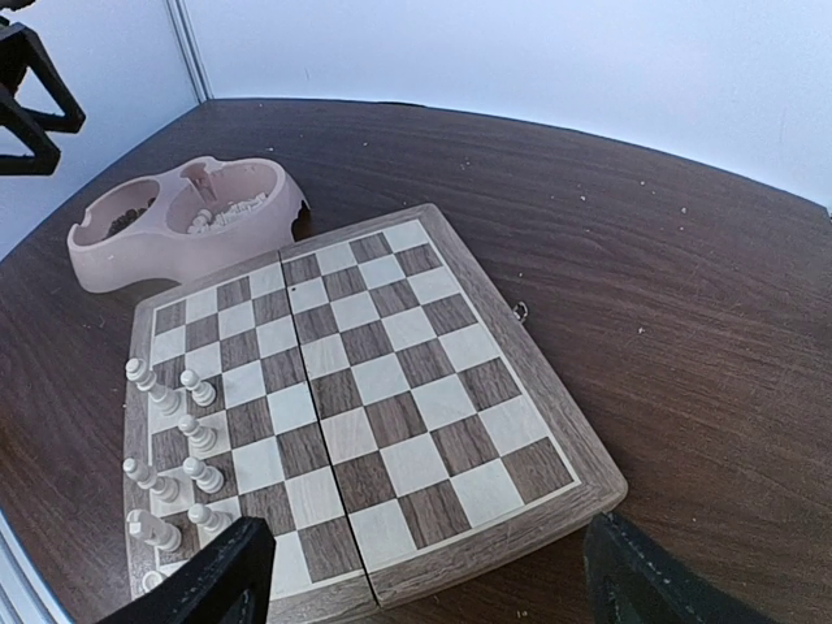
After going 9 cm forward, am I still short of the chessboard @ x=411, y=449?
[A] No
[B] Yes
B
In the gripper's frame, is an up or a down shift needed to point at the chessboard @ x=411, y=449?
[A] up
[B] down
B
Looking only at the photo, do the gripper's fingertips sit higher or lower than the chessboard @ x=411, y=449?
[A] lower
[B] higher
A
